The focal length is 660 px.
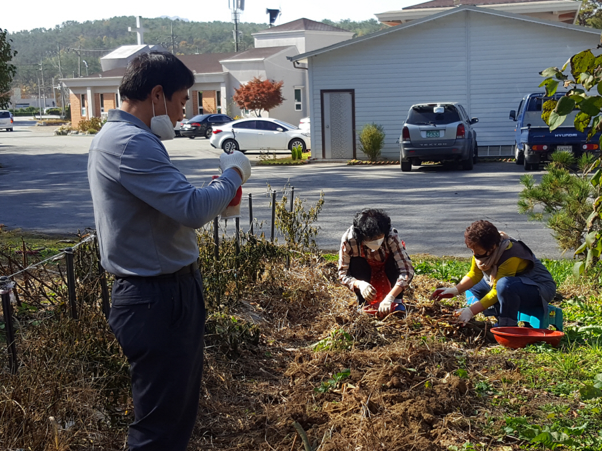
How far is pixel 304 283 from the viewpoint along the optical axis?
236 inches

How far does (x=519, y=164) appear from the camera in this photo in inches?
771

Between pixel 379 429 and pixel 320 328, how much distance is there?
6.33 ft

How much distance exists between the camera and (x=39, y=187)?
16292 millimetres

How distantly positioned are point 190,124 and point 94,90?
62.5ft

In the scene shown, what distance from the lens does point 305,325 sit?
17.5 feet

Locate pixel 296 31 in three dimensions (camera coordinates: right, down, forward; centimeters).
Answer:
(-34, -1555, 5256)

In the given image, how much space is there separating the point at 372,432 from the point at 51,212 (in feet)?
32.7

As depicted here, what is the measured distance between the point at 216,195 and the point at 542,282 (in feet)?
11.3

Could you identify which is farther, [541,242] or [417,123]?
[417,123]

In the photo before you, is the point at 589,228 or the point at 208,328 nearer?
the point at 589,228

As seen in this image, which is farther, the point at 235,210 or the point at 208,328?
the point at 208,328

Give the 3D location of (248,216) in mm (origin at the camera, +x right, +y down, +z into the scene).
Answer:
(-883, -153, 10981)

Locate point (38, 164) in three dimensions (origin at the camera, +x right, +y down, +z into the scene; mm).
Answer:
(-9290, -2170, 23443)

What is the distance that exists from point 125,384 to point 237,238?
8.20 ft

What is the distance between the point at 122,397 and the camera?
3.43m

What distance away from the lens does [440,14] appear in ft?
69.6

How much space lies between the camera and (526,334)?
4.67 metres

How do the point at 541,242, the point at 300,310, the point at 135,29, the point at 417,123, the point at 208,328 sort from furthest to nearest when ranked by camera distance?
the point at 135,29 → the point at 417,123 → the point at 541,242 → the point at 300,310 → the point at 208,328

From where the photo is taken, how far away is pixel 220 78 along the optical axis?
47283mm

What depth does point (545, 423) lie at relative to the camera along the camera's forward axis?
137 inches

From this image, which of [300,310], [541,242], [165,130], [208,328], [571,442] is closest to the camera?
[165,130]

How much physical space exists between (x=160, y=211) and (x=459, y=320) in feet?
10.4
